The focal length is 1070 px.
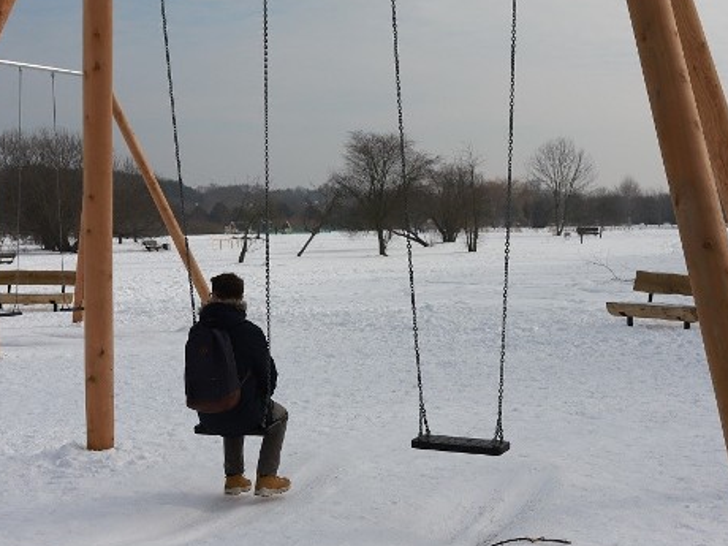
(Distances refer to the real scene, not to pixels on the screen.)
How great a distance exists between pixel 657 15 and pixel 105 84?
4128 mm

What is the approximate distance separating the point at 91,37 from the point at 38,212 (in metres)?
48.4

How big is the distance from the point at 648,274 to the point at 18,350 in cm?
911

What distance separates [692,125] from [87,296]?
4346 millimetres

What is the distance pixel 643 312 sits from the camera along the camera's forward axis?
47.8ft

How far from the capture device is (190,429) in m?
8.06

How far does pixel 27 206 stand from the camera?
54.6m

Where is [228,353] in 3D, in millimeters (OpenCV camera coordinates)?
(-698, 414, 5574)

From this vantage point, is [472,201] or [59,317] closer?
[59,317]

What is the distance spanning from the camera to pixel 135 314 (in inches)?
729

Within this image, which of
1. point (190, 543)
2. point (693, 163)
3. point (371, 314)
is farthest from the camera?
point (371, 314)

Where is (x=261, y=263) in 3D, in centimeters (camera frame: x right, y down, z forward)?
(-385, -37, 4057)

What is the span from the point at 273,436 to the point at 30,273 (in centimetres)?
1548

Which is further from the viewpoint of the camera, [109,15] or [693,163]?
[109,15]

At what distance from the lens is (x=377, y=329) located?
50.5 ft

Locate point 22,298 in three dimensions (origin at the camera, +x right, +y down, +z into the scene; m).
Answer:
(-5.44, 0.40, 17.26)

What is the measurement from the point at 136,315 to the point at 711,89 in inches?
535

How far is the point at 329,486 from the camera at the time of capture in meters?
6.34

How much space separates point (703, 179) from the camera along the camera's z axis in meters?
4.22

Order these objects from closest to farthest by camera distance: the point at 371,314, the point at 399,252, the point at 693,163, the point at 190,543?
the point at 693,163, the point at 190,543, the point at 371,314, the point at 399,252

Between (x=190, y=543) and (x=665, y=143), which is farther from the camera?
(x=190, y=543)

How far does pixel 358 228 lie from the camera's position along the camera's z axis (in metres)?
50.9

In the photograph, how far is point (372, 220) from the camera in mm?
48006
